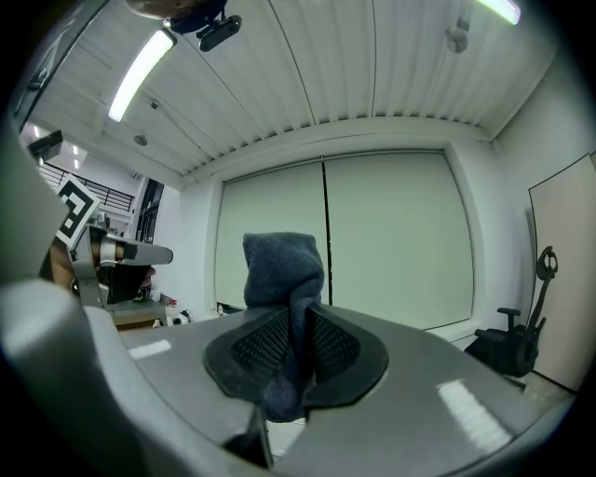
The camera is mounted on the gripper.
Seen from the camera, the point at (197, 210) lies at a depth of 200.5 cm.
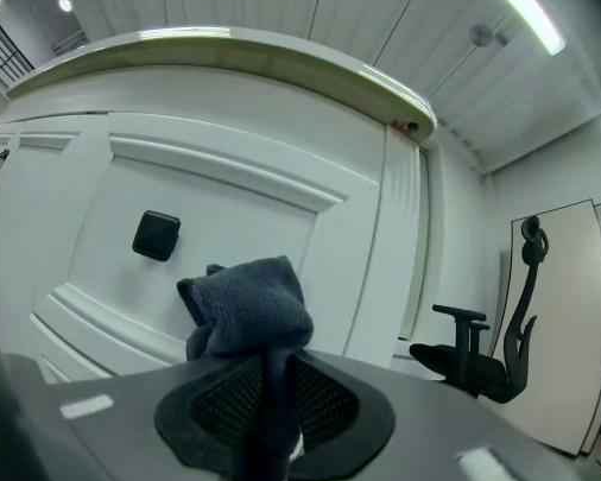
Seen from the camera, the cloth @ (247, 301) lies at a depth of 9.0 cm.
